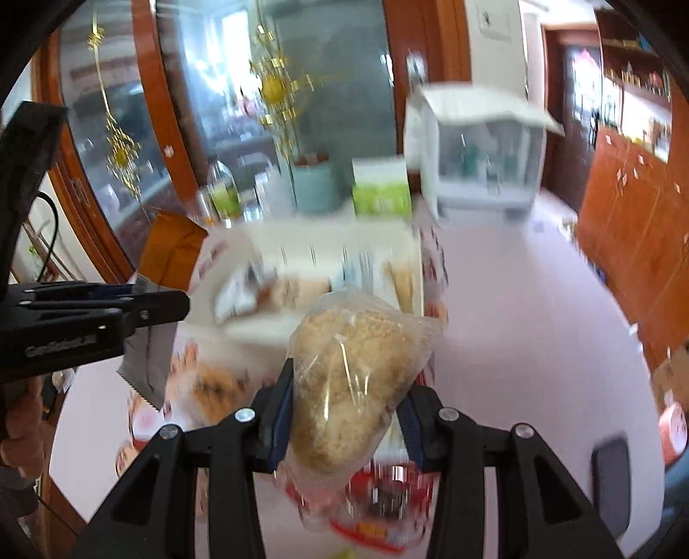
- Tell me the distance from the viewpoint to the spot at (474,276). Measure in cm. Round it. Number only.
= 41
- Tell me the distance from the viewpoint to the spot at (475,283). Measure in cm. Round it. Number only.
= 40
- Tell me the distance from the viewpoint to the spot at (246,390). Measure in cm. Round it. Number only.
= 28
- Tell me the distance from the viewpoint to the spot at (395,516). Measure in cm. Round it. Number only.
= 18
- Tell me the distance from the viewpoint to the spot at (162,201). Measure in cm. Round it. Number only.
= 140
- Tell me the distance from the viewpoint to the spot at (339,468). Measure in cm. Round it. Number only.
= 9
